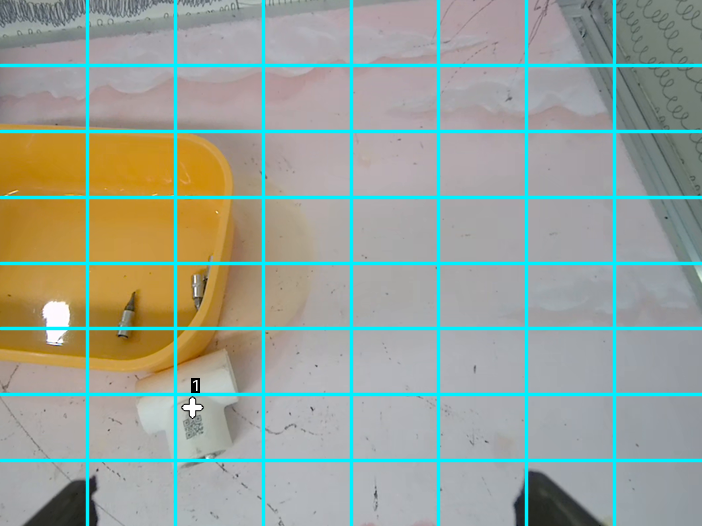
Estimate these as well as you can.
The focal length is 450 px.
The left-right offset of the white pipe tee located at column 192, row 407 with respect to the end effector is 69 millimeters left.
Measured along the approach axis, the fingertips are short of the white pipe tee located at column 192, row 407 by 140 millimeters.
